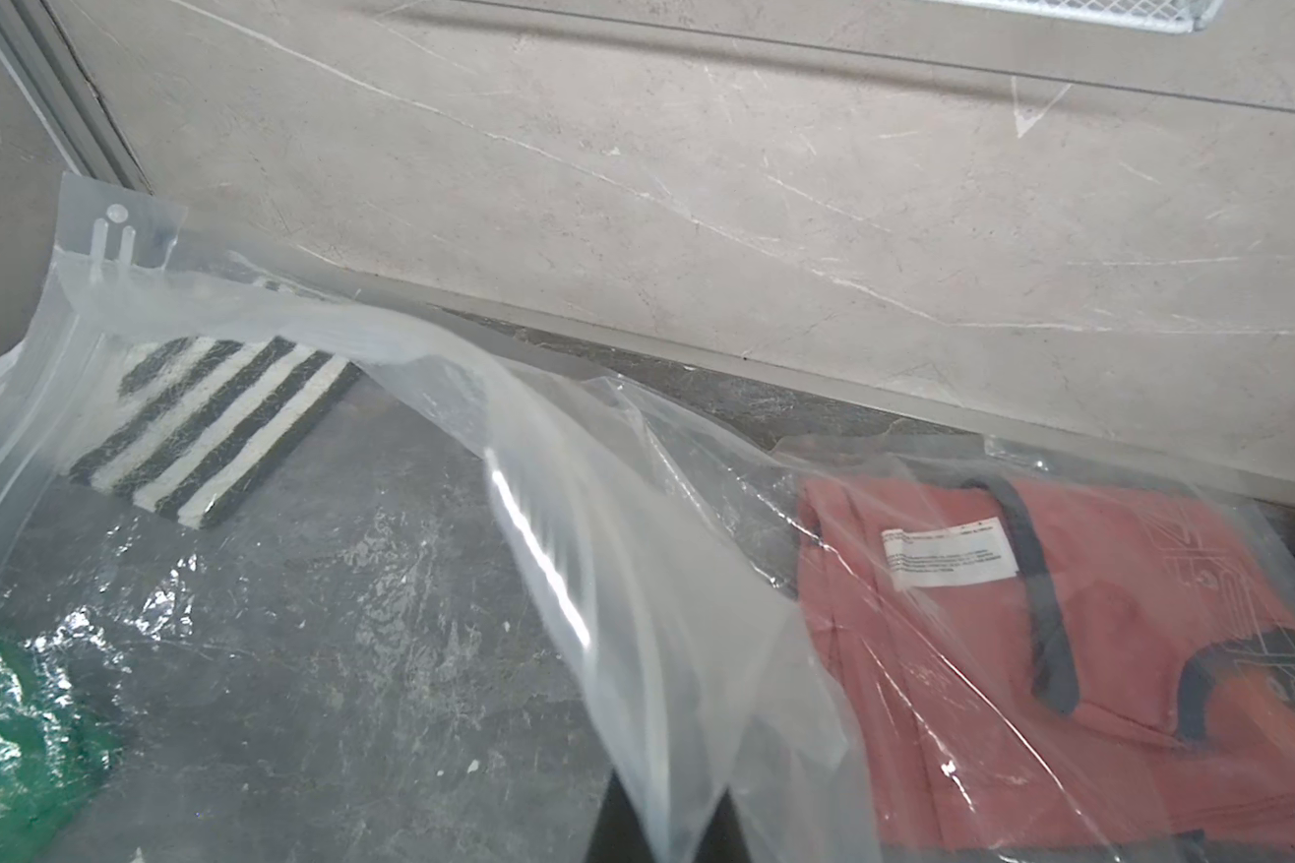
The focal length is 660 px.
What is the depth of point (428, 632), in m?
0.378
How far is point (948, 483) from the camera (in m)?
0.456
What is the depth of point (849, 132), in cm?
40.5
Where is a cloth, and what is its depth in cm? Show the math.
Pixel: (992, 771)
Edges: (1102, 488), (1102, 843)
Span in pixels = 843 - 488 = 355 px
True span: about 19.3 cm
Depth = focal length * true span / span in pixels = 660 * 19.3 / 355 = 35.9 cm
